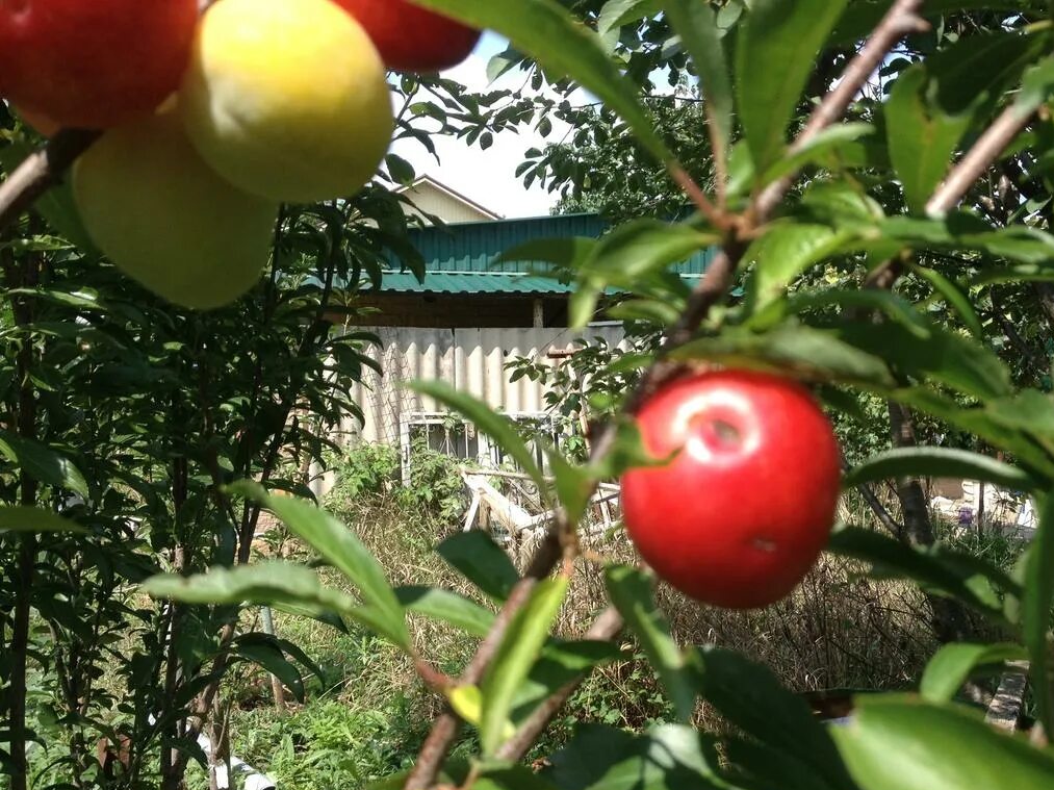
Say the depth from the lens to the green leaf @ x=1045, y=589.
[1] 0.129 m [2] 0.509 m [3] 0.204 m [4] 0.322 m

[4]

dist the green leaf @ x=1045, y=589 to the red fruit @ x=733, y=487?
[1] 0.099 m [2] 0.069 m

[2]

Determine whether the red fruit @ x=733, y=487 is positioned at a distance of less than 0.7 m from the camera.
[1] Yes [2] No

[1]

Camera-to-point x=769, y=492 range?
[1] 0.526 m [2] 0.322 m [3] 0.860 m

[2]

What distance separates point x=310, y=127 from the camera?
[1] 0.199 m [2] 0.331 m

[2]

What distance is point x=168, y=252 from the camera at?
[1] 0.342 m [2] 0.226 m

[1]

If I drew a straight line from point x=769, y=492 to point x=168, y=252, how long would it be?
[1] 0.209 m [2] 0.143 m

[2]

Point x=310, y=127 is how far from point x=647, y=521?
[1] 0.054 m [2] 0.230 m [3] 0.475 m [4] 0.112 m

[4]

